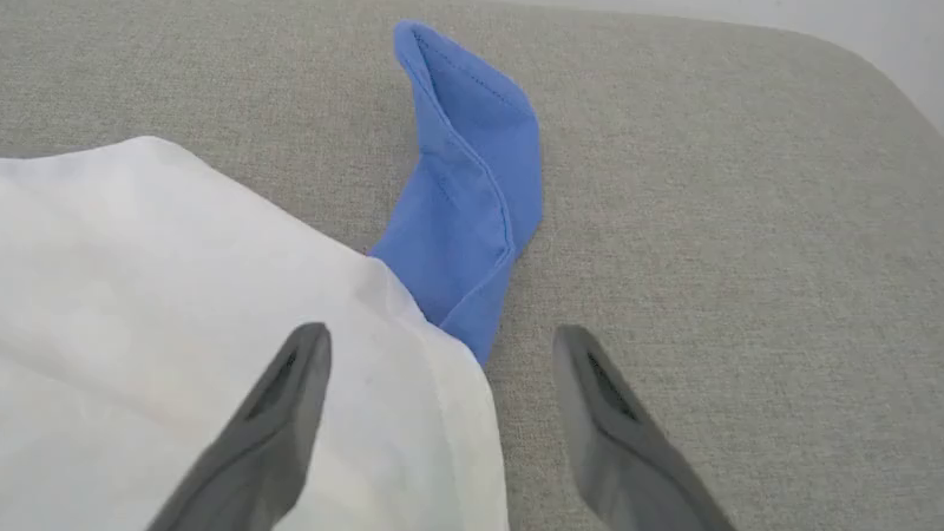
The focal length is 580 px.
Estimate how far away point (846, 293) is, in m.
0.26
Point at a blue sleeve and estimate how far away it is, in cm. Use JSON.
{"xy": [465, 187], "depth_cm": 23.7}
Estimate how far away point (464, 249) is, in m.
0.22
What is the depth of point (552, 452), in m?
0.20
